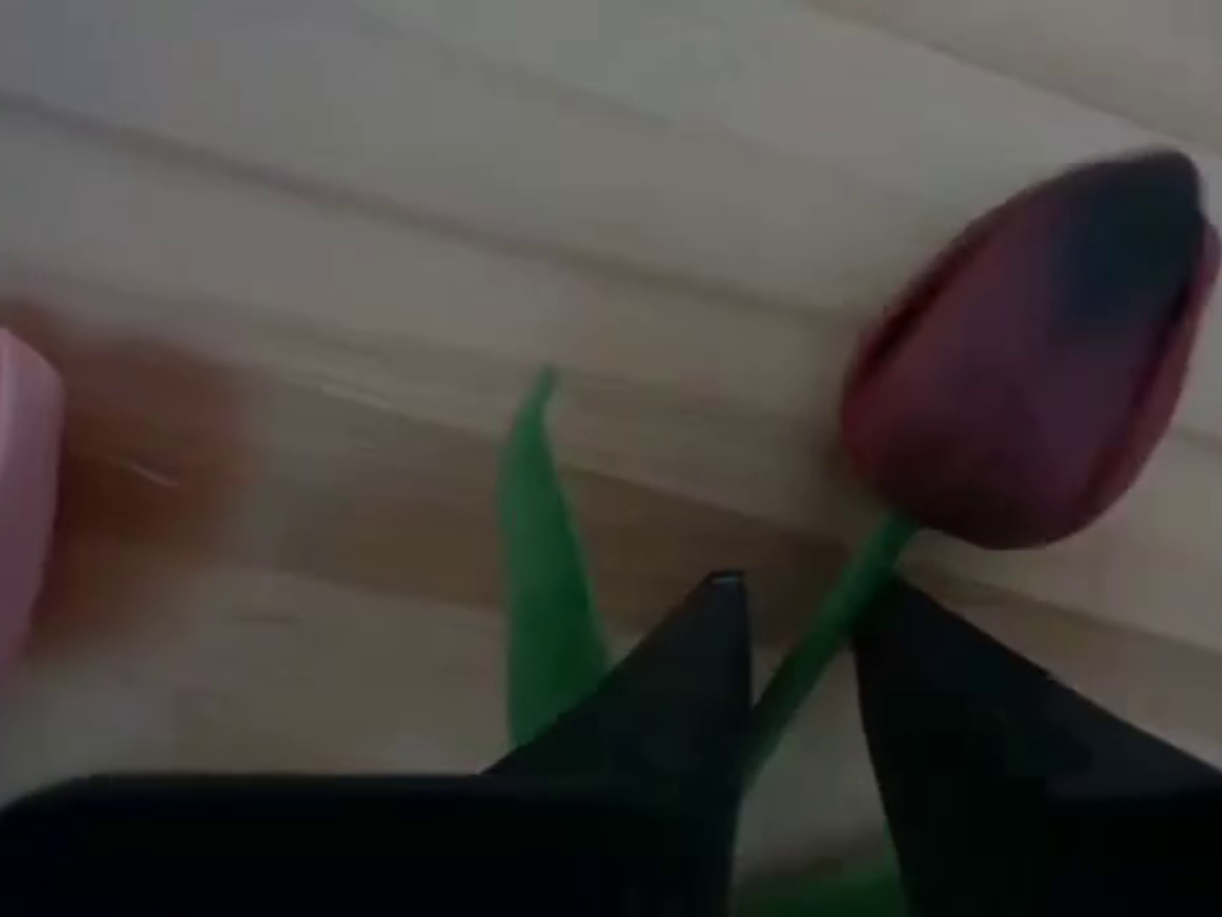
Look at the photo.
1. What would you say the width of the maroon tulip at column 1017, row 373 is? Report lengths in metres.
0.028 metres
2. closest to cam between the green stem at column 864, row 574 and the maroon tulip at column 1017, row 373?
The maroon tulip
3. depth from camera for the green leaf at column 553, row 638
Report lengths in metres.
0.107 metres
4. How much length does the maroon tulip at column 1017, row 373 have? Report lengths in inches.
1.6 inches
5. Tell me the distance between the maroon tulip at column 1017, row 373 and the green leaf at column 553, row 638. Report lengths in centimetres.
6.6 centimetres
